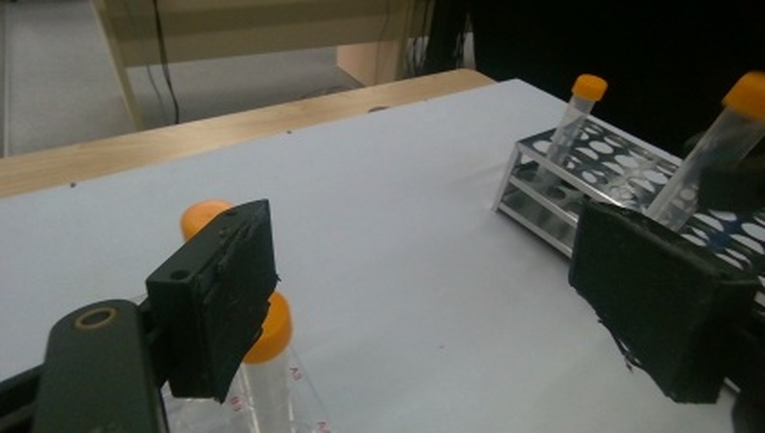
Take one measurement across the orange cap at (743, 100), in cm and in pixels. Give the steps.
True size ~ 1.4 cm
Endpoints: (743, 76), (743, 114)
Size in the image = 114 - 76 = 38 px
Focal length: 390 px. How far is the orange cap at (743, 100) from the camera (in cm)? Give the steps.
Distance = focal length * true size / size in the image = 390 * 1.4 / 38 = 14.4 cm
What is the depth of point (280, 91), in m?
2.022
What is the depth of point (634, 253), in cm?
8.0
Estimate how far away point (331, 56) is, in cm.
246.0
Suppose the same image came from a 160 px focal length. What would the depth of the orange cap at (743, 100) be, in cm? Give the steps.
Distance = focal length * true size / size in the image = 160 * 1.4 / 38 = 5.9 cm
